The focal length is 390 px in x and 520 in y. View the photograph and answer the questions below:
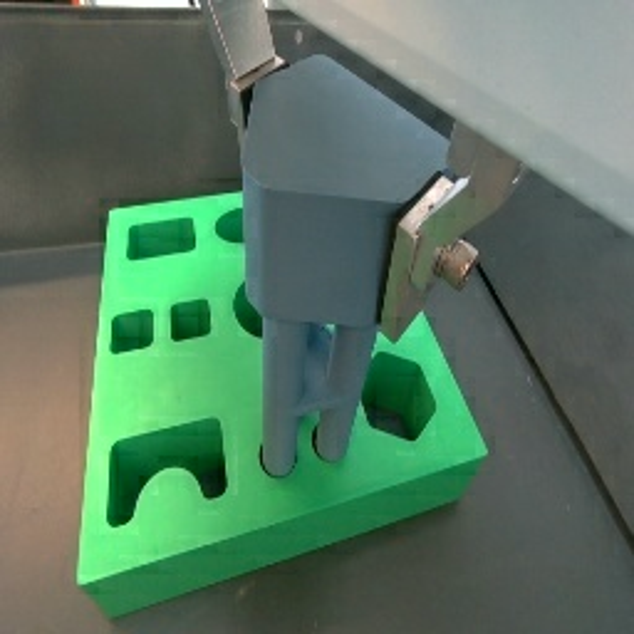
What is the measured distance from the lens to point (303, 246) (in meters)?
0.119

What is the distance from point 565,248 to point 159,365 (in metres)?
0.347

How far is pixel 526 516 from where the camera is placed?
26.8 centimetres

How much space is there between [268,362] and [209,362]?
0.315 feet

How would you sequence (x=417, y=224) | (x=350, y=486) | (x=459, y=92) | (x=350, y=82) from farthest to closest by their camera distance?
(x=350, y=486)
(x=350, y=82)
(x=417, y=224)
(x=459, y=92)

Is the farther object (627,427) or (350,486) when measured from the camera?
(627,427)

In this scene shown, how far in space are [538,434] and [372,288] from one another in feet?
0.822

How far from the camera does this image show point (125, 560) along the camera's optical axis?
189 millimetres

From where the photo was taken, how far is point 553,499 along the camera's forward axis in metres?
0.276

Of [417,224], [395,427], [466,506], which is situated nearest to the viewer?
[417,224]

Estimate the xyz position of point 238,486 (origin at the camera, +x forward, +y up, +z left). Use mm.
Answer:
(213, -70, 39)

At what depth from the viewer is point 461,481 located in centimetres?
24.8

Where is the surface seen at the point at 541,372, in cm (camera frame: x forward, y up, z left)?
(33.0, -3.6, -19.9)

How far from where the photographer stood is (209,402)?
239mm

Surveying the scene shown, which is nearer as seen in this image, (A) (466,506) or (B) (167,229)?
(A) (466,506)

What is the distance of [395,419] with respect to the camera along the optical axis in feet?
0.975

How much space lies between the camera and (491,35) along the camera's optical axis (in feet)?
0.211

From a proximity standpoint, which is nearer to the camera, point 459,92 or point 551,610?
point 459,92

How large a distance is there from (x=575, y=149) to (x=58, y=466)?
0.309m

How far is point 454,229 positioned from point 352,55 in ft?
1.023

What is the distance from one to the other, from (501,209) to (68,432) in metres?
0.421

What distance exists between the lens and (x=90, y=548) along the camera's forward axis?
0.190 meters

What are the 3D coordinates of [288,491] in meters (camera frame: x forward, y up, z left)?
(0.213, -0.072, 0.012)
